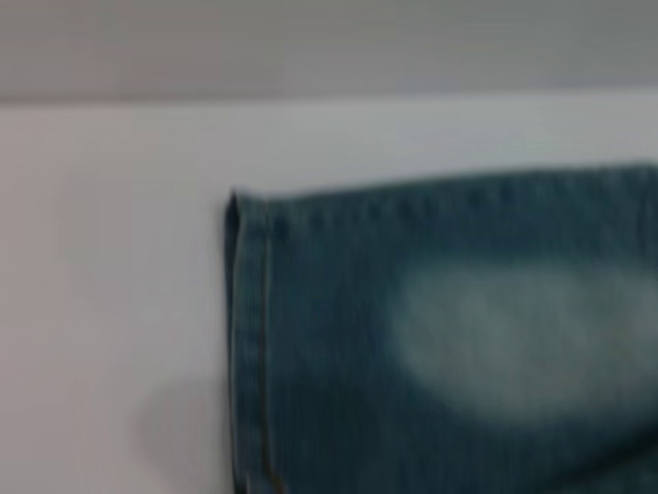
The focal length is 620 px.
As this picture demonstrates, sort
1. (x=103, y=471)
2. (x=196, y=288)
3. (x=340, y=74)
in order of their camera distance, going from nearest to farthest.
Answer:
1. (x=103, y=471)
2. (x=196, y=288)
3. (x=340, y=74)

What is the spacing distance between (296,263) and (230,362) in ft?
0.226

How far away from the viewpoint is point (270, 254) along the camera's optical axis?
0.345 metres

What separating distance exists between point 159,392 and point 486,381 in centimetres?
16.0

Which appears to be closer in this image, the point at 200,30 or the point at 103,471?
the point at 103,471

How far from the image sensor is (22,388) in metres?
0.282

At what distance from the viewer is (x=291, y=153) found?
40.0 centimetres

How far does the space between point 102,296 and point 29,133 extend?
0.132m

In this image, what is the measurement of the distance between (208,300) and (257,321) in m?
0.029

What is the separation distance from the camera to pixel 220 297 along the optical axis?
32.6 cm

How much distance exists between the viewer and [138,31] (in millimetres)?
348

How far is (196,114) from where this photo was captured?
400 mm

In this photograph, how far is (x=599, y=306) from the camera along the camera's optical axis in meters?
0.352

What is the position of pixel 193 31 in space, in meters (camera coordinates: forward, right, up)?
(0.353, -0.072, 0.122)

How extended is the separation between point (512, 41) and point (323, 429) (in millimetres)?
270

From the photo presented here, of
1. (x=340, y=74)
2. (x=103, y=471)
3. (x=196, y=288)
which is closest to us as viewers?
(x=103, y=471)

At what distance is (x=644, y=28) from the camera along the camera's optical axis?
0.415 metres

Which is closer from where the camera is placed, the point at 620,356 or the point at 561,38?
the point at 620,356

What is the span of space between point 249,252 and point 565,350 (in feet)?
0.579

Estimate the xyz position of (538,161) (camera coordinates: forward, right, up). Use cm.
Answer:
(42.5, 14.6, 6.0)

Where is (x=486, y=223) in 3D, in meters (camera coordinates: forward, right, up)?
(0.381, 0.100, 0.016)

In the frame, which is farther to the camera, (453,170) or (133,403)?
(453,170)

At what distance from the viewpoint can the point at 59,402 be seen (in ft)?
0.920
